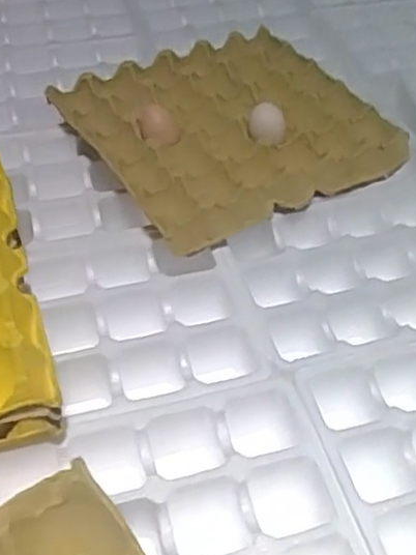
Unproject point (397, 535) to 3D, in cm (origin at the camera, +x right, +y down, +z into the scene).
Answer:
(12.5, 17.0, 44.7)

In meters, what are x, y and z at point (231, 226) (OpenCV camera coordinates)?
(0.022, -0.048, 0.626)

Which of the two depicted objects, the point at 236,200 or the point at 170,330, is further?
the point at 236,200

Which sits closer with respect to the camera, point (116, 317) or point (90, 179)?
point (116, 317)

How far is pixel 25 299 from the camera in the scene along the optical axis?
0.519 metres

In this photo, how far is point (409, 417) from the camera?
51.0cm

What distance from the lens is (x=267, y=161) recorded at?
662mm

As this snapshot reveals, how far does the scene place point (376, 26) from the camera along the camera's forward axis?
37.89 inches

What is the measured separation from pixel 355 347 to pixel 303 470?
125mm

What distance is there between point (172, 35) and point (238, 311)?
0.541 meters

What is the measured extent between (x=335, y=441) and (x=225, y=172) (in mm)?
277

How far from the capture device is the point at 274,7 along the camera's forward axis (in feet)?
3.236

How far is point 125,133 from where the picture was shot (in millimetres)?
689

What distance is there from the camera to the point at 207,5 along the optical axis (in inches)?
39.84

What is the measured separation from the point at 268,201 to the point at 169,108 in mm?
155

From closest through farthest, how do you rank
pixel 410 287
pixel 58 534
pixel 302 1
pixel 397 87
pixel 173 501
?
pixel 58 534 → pixel 173 501 → pixel 410 287 → pixel 397 87 → pixel 302 1

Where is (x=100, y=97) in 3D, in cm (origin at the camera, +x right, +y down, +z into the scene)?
(-11.7, -19.7, 73.3)

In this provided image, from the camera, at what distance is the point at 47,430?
0.461 meters

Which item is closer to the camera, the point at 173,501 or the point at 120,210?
the point at 173,501

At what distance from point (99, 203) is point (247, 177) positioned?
150mm

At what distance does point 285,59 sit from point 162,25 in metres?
0.239

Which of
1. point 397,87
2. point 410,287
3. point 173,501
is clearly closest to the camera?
point 173,501

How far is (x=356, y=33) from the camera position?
0.946 m
